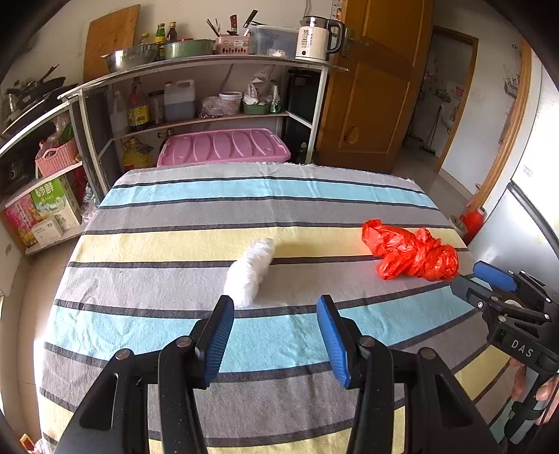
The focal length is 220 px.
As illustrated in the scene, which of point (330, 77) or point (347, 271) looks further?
point (330, 77)

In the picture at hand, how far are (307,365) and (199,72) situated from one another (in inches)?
51.38

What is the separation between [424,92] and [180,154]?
3394mm

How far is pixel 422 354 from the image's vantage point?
0.205 ft

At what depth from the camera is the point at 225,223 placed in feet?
0.78

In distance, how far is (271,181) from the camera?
0.30 meters

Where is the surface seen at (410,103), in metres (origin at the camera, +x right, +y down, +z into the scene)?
(0.953, -1.013, 1.068)

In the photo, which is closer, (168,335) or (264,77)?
(168,335)

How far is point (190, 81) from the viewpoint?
0.76 metres

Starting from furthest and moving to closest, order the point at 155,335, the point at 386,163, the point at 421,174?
the point at 421,174
the point at 386,163
the point at 155,335

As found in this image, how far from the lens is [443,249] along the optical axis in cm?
17.9

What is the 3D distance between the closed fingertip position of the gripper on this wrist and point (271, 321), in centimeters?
4.4

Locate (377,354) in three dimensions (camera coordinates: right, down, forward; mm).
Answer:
(38, 42, 67)

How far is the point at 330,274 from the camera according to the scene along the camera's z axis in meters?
0.20

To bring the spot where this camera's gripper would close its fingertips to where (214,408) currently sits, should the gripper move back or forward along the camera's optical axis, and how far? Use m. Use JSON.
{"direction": "back", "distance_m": 0.018}

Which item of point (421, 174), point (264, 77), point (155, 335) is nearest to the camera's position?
point (155, 335)

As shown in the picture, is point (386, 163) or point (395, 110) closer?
point (395, 110)

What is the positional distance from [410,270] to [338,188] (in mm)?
175

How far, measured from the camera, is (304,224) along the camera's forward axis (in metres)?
0.25

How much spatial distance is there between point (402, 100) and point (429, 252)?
1.49 metres

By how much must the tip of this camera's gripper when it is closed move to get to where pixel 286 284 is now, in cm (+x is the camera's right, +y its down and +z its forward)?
(0.9, 0.1, 6.1)

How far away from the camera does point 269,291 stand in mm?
184

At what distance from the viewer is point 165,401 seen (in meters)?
0.04

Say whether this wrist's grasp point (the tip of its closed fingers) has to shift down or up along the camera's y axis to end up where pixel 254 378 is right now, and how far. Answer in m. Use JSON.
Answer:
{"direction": "down", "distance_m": 0.061}

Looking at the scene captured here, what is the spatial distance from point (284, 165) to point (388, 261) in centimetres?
22.8

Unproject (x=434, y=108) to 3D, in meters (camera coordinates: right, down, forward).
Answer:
(2.538, -2.209, 2.238)

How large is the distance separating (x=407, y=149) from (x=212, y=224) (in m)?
3.12
